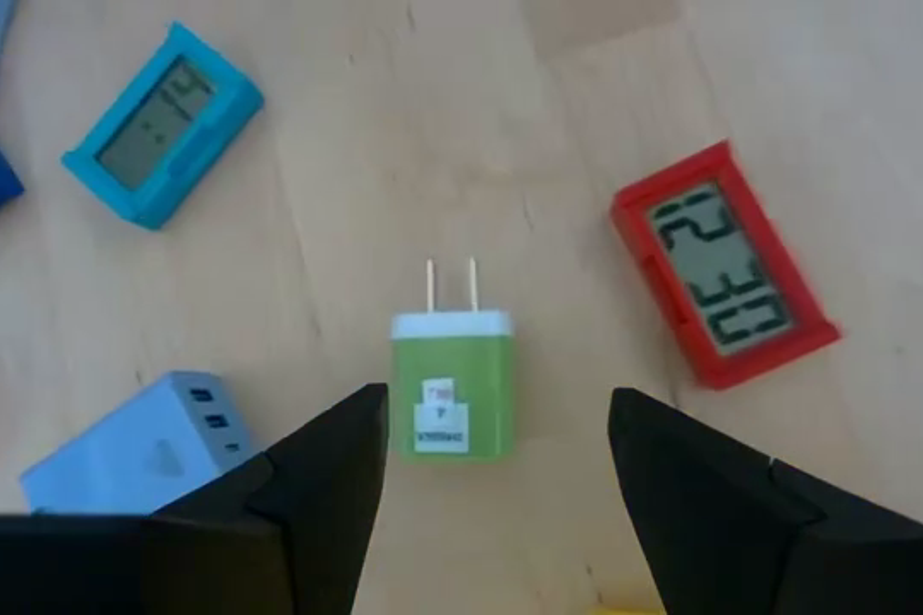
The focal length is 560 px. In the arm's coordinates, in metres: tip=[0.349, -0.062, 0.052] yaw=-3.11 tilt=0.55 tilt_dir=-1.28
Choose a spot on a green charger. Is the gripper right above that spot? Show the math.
Green charger: pixel (448, 388)
Where the gripper would land: (505, 410)
Error right in the picture ≈ -0.014 m
Error up in the picture ≈ 0.005 m
Picture right, in the arm's axes = (cos(yaw), sin(yaw)) = (cos(-3.11), sin(-3.11)) = (-1.000, -0.032)
Picture up, in the arm's axes = (-sin(yaw), cos(yaw)) = (0.032, -1.000)
Move = error right * picture right + error up * picture up = -0.014 * (-1.000, -0.032) + 0.005 * (0.032, -1.000) = (0.014, -0.005) m
New position = tip + move = (0.349, -0.062) + (0.014, -0.005) = (0.363, -0.067) m
Length of the move = sqrt(0.014^2 + (-0.005)^2) = 0.015 m
Lined up (within 0.02 m)? 0.015 < 0.02, so yes
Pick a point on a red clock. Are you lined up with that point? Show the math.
Red clock: pixel (722, 265)
Where the gripper would land: (505, 410)
Error right in the picture ≈ 0.060 m
Error up in the picture ≈ 0.040 m
Picture right, in the arm's axes = (cos(yaw), sin(yaw)) = (cos(-3.11), sin(-3.11)) = (-1.000, -0.032)
Picture up, in the arm's axes = (-sin(yaw), cos(yaw)) = (0.032, -1.000)
Move = error right * picture right + error up * picture up = 0.060 * (-1.000, -0.032) + 0.040 * (0.032, -1.000) = (-0.059, -0.042) m
New position = tip + move = (0.349, -0.062) + (-0.059, -0.042) = (0.290, -0.104) m
Length of the move = sqrt((-0.059)^2 + (-0.042)^2) = 0.072 m
Lined up (within 0.02 m)? 0.072 >= 0.02, so no
